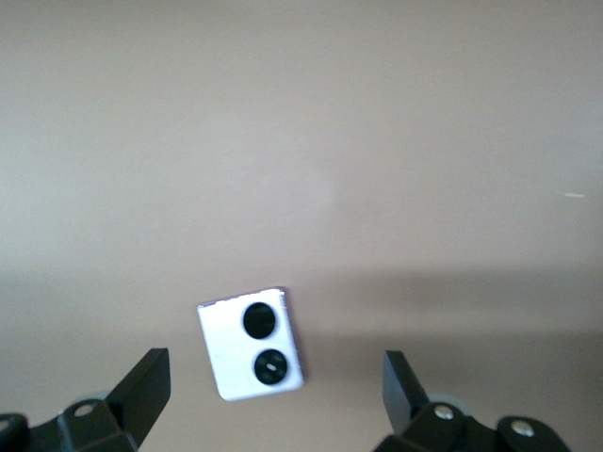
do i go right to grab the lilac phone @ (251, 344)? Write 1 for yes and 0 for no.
0
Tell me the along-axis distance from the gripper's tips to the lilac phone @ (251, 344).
The forward distance from the fingertips along the approach axis to the lilac phone @ (251, 344) is 5.6 inches.
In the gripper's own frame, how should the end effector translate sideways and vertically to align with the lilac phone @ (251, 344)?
To line the gripper up with the lilac phone @ (251, 344) in its own frame, it should move 1.3 inches to the left and 2.2 inches down.
